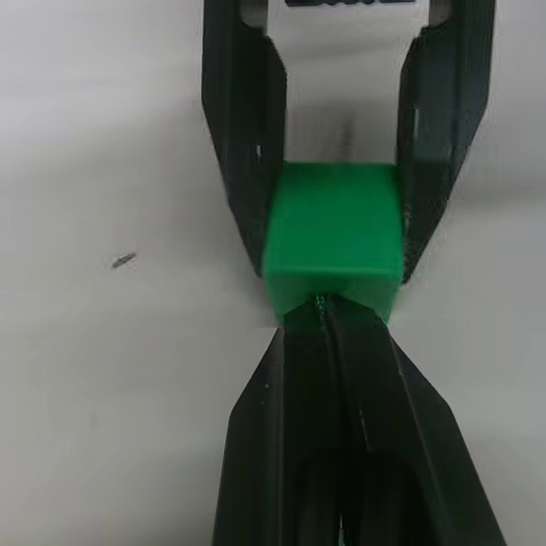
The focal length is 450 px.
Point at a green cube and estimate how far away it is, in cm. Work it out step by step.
Position in the image: (331, 233)
Edge pixels: (265, 242), (403, 242)
Span in the image = 403 − 265 = 138 px
True span ≈ 2.8 cm
Depth = focal length × true span ÷ span in the image = 450 × 2.8 ÷ 138 = 9.1 cm
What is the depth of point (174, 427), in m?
0.10
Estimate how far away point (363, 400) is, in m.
0.06
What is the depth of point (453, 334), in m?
0.11
